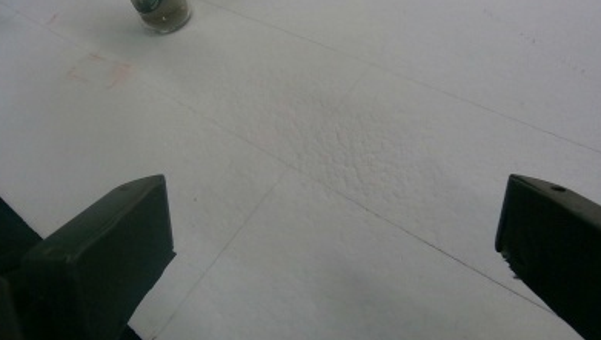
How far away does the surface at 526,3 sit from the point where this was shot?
0.239 meters
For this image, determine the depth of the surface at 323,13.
0.254 meters
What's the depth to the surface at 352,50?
0.232 meters
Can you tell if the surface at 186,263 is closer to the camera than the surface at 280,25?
Yes
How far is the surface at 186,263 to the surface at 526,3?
0.287 meters
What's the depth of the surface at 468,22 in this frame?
0.235 meters
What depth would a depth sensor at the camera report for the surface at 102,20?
0.278 meters
